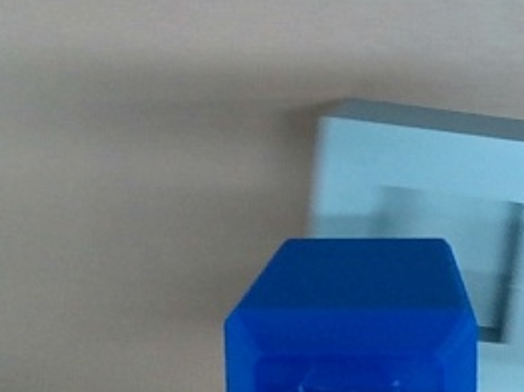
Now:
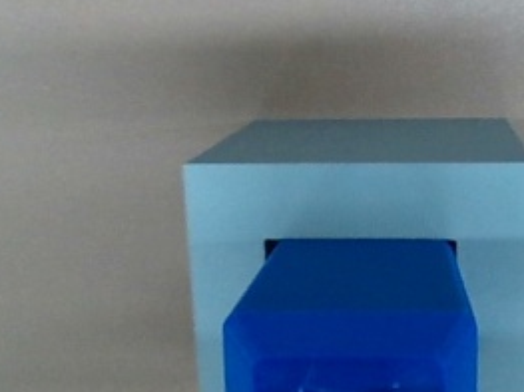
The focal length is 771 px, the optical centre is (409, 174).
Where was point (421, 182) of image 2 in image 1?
[502, 162]
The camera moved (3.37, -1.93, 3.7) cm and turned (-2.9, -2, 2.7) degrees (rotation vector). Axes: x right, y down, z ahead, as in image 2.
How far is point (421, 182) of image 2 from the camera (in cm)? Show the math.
Match in image 1: (502, 162)
Lens distortion: small
Without the rotation = (502, 162) rotated by (2.9, 2, -2.7) degrees = (528, 118)
Parallax in x = 528 - 421 = 107 px
Pixels from centre = 528 - 409 = 119 px
Depth = (focal length * move right - pixels from centre * move ahead) / parallax = (771 * 3.37 - 119 * 3.7) / 107 = (2598.27 - 440.3) / 107 = 2157.97 / 107 = 20.2 cm
